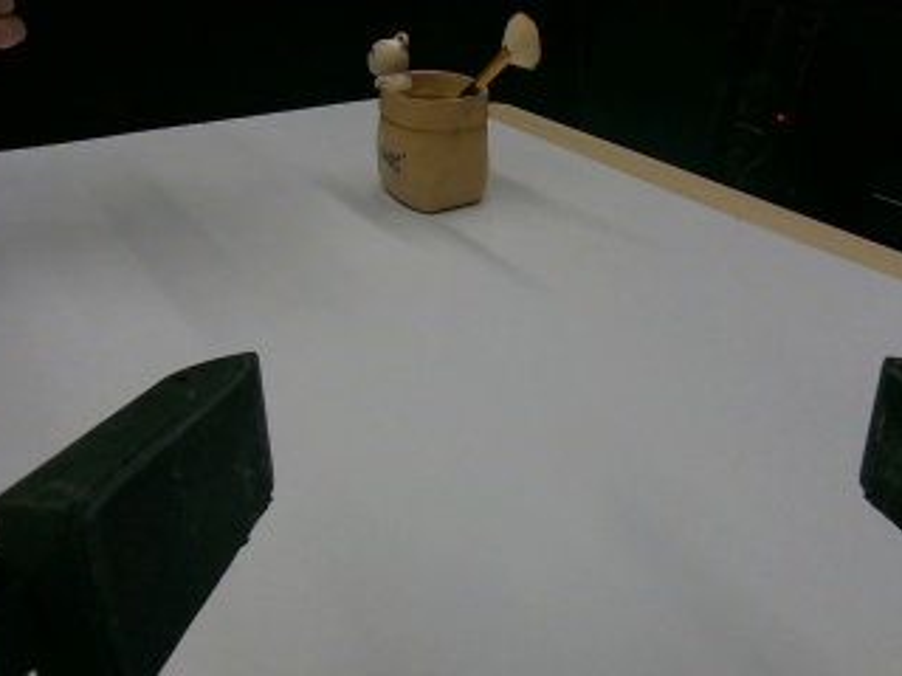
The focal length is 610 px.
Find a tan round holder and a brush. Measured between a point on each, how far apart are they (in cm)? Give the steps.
Tan round holder: at (432, 133), depth: about 38.9 cm
Brush: at (520, 52), depth: about 35.5 cm
Difference in the image plane: about 6.6 cm
Depth difference = 38.9 - 35.5 = 3.4 cm
Total distance = sqrt(difference in the image plane^2 + depth difference^2) = sqrt(6.6^2 + 3.4^2) = 7.4 cm
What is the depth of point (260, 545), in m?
0.203
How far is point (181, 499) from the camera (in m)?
0.066
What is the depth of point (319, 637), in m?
0.179
